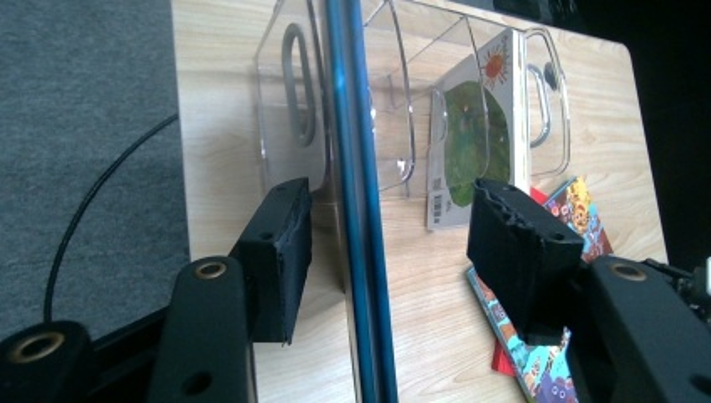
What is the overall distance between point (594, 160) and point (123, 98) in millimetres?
1007

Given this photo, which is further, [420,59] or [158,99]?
[158,99]

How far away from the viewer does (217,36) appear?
33.8 cm

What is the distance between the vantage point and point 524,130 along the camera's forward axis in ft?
1.039

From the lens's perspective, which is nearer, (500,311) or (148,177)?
(500,311)

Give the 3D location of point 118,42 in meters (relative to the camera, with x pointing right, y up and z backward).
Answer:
(-0.577, 0.386, -0.877)

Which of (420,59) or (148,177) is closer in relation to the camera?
(420,59)

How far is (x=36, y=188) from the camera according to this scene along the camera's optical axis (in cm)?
76.9

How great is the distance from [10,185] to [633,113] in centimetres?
124.6

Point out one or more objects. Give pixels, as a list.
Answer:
- white-and-green book [473,141]

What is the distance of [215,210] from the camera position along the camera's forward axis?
0.318 metres

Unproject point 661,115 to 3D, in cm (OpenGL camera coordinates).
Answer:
(106.4, 30.1, -125.6)

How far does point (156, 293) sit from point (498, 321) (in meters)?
0.766

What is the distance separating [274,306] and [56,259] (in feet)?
3.059

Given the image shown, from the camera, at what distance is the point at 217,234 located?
12.47 inches

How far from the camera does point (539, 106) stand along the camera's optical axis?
1.140 ft

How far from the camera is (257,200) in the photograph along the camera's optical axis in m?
0.336

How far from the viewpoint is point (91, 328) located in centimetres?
78.3
